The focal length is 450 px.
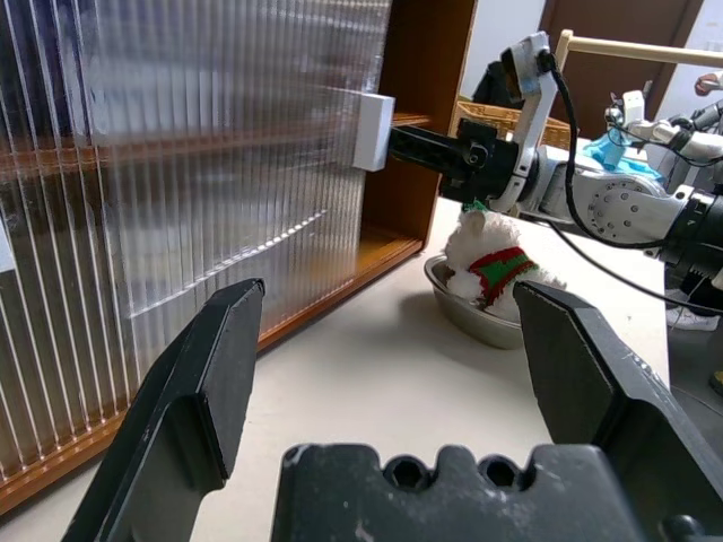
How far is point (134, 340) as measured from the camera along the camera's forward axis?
236 millimetres

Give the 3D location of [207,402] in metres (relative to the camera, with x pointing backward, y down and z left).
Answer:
(-0.068, 0.020, 0.024)

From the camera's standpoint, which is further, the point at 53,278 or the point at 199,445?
the point at 53,278

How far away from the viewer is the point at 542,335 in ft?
0.316

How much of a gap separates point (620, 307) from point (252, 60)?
46.6 centimetres

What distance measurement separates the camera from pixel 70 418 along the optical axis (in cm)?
22.4

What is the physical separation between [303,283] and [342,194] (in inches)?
3.14

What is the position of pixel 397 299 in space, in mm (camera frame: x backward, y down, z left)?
(-456, 28, -37)

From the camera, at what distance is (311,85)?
0.292 m

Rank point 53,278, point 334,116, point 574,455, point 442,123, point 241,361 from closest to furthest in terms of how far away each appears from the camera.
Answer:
point 574,455 → point 241,361 → point 53,278 → point 334,116 → point 442,123

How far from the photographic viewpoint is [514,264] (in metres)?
0.408

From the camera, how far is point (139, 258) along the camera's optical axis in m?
0.222

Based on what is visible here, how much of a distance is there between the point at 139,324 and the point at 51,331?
42mm

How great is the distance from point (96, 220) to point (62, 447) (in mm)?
122

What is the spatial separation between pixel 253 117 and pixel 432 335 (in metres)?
0.238

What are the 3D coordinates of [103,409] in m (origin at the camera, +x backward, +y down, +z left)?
(-0.237, 0.073, 0.138)

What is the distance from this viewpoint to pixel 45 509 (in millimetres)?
212

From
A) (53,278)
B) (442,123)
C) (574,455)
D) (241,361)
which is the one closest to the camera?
(574,455)

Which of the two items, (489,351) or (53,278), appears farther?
(489,351)

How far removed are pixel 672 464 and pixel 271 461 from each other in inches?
8.93

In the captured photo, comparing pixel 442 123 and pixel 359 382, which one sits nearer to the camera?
pixel 359 382

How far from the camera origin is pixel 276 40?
0.255 metres

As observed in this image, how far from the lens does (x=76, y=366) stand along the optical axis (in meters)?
0.215
